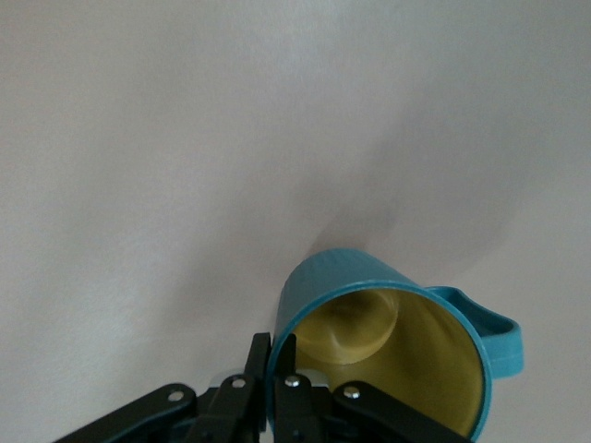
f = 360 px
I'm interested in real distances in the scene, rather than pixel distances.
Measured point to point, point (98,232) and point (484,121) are 26.4cm apart.
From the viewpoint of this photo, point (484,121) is 22.4cm away.
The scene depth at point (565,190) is 23.3cm.
